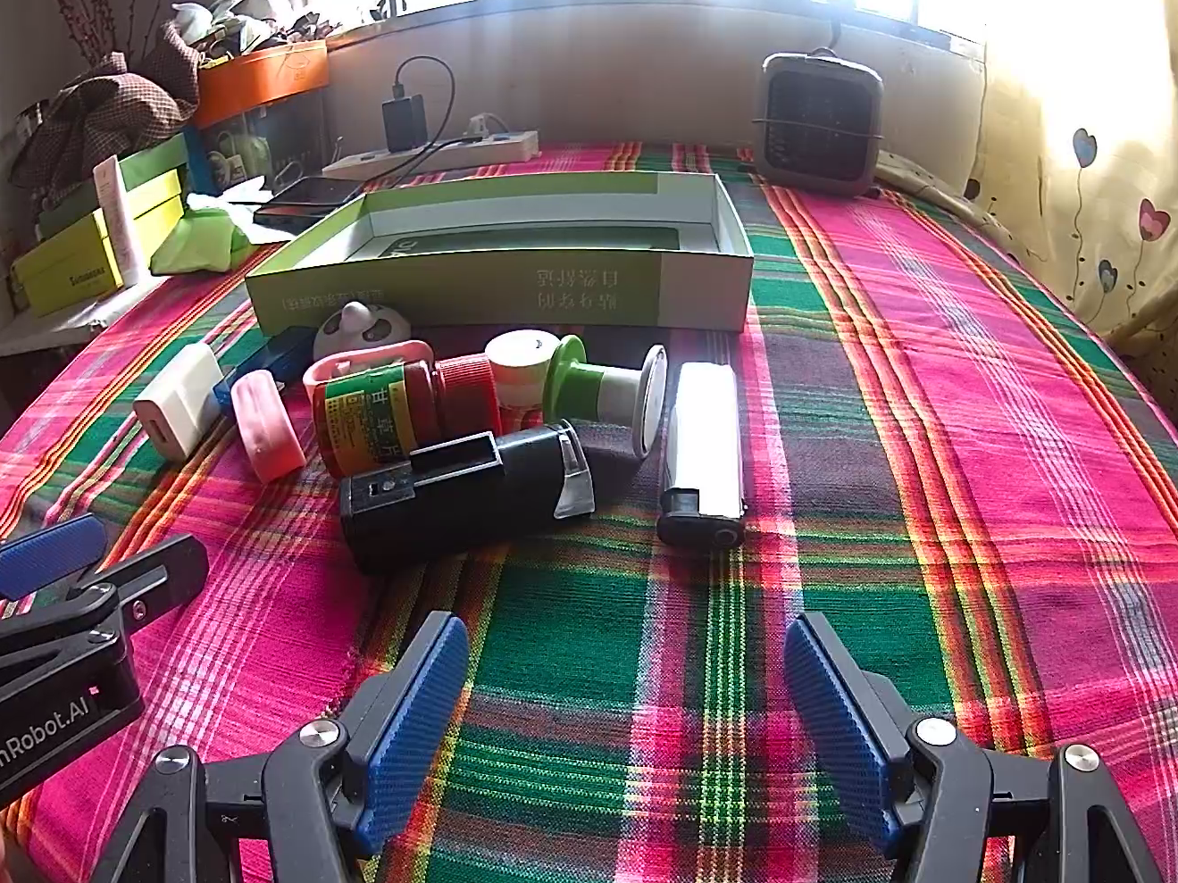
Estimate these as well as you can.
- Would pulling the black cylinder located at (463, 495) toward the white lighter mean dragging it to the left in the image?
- No.
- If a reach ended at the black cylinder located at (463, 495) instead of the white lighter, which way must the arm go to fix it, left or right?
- Right.
